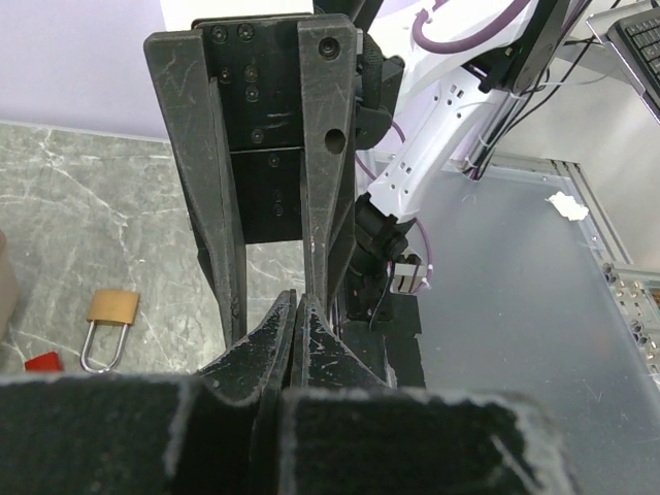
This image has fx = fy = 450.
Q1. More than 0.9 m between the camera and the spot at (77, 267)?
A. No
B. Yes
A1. A. No

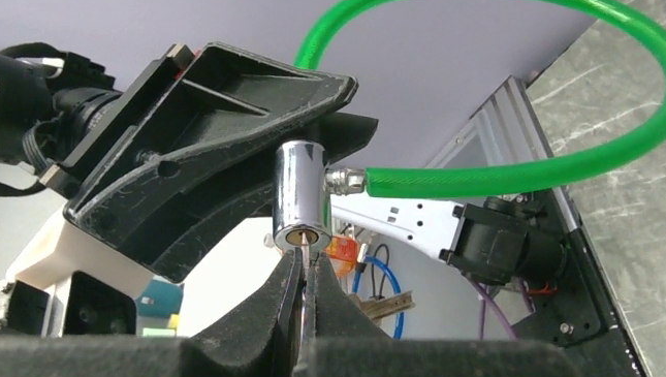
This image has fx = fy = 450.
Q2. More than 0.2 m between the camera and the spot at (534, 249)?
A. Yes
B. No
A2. A. Yes

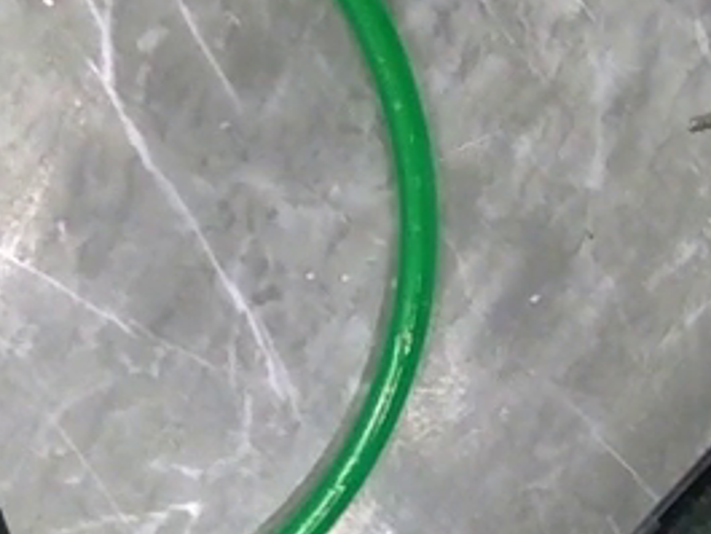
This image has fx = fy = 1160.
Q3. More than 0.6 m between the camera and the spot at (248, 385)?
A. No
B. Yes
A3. A. No

